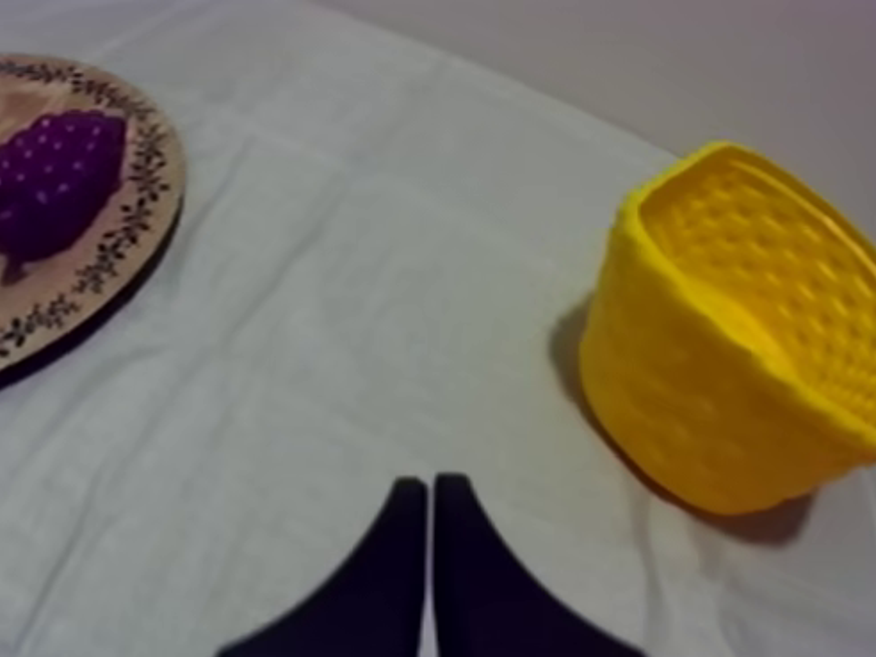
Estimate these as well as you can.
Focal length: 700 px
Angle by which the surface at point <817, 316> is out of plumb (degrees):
10
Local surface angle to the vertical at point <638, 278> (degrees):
9
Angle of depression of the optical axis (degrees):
45
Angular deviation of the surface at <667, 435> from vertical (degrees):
5
